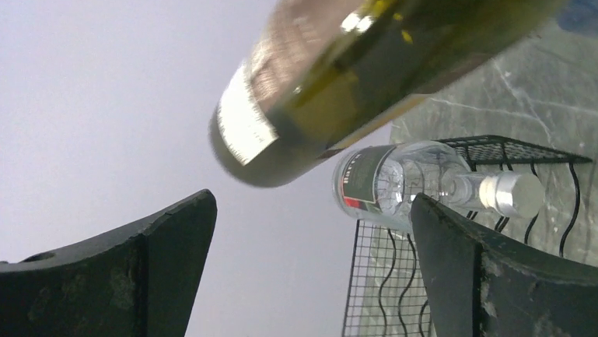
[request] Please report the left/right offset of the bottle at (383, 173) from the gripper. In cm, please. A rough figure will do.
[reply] Right 6 cm
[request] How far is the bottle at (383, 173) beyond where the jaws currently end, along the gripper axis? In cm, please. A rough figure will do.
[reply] 11 cm
